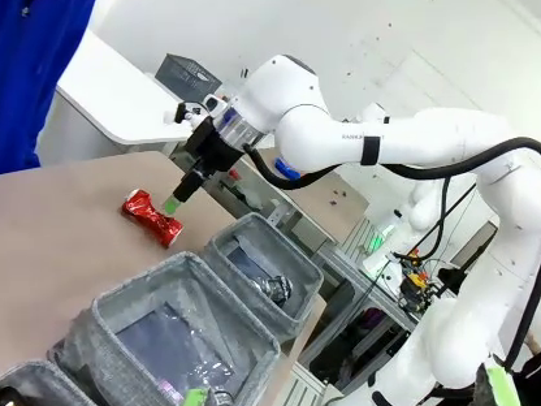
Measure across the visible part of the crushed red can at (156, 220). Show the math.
Physical size ≈ 12.0 cm
Opposite edges: (127, 197), (176, 236)
Apparent size = √((176 - 127)² + (236 - 197)²) = 63 px
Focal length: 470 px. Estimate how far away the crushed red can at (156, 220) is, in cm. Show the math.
Depth = focal length × physical size / apparent size = 470 × 12.0 / 63 = 89.5 cm
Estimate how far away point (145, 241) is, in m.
0.856
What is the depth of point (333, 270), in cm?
222.1
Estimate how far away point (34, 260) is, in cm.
63.2
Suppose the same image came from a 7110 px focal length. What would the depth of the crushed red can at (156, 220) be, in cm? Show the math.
Depth = focal length × physical size / apparent size = 7110 × 12.0 / 63 = 1354.3 cm
